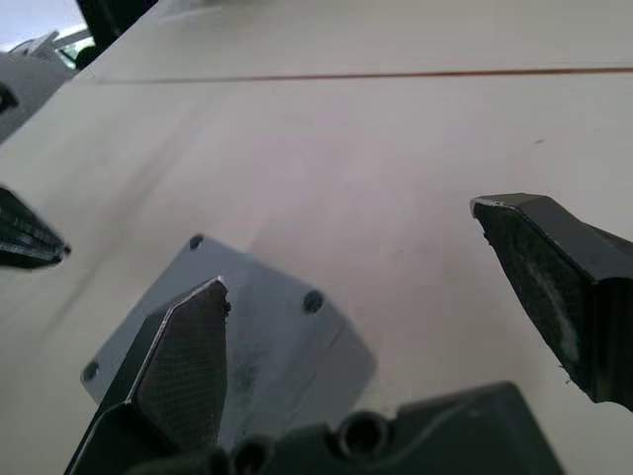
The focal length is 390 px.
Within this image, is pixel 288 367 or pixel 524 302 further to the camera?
pixel 288 367

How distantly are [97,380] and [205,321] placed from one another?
0.228 ft

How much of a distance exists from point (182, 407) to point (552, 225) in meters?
0.078

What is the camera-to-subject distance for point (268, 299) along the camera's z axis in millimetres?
126

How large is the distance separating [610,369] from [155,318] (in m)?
0.083

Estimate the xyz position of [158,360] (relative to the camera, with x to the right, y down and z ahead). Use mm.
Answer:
(-29, 23, 71)

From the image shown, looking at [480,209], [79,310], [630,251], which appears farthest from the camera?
[79,310]

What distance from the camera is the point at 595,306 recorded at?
0.200 ft

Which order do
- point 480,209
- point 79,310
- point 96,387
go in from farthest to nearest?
point 79,310, point 96,387, point 480,209

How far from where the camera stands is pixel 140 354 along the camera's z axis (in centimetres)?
7.1

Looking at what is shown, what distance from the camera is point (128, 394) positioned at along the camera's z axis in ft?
0.208

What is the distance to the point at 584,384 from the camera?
0.068 m

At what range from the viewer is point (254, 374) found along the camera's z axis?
111 millimetres

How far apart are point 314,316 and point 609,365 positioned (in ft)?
0.247

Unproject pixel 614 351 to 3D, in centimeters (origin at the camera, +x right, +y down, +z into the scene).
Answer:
(4.8, 1.9, 6.2)

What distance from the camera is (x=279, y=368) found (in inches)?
4.38

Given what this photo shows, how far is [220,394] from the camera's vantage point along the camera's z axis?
0.088 meters

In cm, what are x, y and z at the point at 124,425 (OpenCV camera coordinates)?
(-3.2, 3.1, 6.3)

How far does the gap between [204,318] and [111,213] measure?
0.192 metres

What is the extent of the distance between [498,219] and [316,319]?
0.197 ft

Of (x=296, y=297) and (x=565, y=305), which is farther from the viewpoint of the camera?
(x=296, y=297)

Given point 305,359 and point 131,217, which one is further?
point 131,217

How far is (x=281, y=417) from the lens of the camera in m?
0.110
